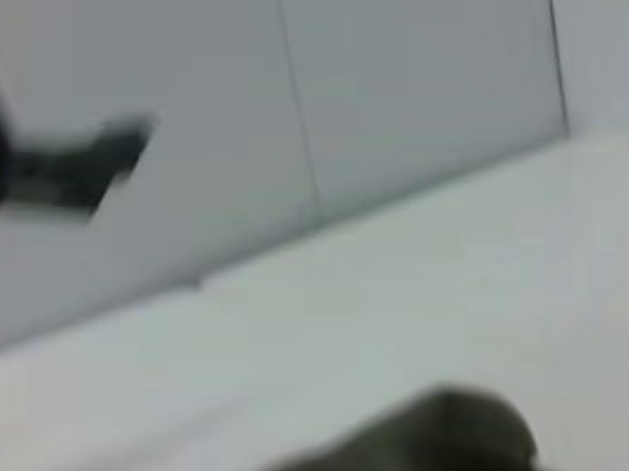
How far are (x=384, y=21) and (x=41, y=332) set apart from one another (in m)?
0.502

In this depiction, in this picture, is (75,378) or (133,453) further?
(75,378)

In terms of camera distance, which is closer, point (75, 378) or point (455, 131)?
point (75, 378)

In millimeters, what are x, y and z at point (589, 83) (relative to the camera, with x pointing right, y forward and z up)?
(333, 1267, 185)

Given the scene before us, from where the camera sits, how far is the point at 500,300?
2.480ft

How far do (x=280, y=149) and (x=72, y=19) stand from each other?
26.2 cm

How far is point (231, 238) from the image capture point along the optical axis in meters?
1.021

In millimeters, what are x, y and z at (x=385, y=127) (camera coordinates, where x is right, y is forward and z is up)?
(79, 1139, 120)

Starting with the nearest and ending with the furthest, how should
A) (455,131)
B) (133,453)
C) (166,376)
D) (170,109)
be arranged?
(133,453) → (166,376) → (170,109) → (455,131)

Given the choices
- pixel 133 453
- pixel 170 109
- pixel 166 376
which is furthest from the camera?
pixel 170 109

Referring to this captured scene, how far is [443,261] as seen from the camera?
0.885 metres

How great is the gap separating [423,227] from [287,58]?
8.71 inches

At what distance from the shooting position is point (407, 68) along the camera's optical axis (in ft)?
3.768

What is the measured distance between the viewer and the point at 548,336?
0.670 m

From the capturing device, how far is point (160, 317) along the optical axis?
0.877 meters

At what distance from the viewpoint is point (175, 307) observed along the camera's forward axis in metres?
0.898

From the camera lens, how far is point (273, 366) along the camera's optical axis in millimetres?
708

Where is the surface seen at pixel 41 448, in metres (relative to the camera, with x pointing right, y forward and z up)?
(-0.171, 0.643, -0.133)

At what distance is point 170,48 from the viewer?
0.953m

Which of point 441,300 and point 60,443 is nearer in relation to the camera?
point 60,443

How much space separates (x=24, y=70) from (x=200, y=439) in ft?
1.337

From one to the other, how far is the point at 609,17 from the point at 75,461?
0.865 meters

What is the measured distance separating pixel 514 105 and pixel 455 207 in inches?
9.58
